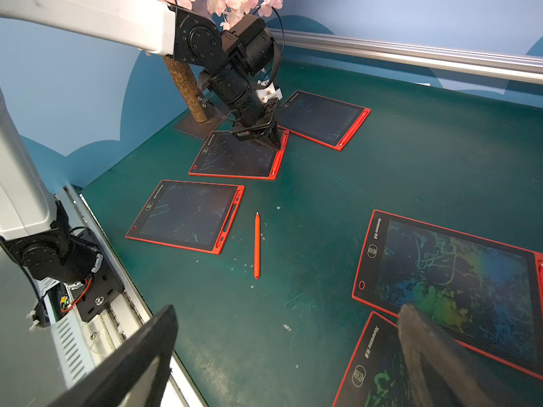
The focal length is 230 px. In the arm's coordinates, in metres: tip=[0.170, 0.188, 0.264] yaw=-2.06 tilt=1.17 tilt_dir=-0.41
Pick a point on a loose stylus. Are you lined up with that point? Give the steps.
Loose stylus: pixel (257, 245)
Spot straight below the gripper: (323, 370)
Offset right in the image ≈ -0.098 m
Offset up in the image ≈ 0.169 m
Image right, in the arm's axes = (cos(yaw), sin(yaw)) = (cos(-2.06), sin(-2.06)) = (-0.470, -0.883)
Image up, in the arm's axes = (-sin(yaw), cos(yaw)) = (0.883, -0.470)
Move = offset right × image right + offset up × image up = -0.098 × (-0.470, -0.883) + 0.169 × (0.883, -0.470) = (0.195, 0.007) m
Target = tip + move = (0.170, 0.188) + (0.195, 0.007) = (0.365, 0.195) m
Length of the move = √(0.195² + 0.007²) = 0.195 m
Lined up (within 0.02 m)? 0.195 ≥ 0.02, so no
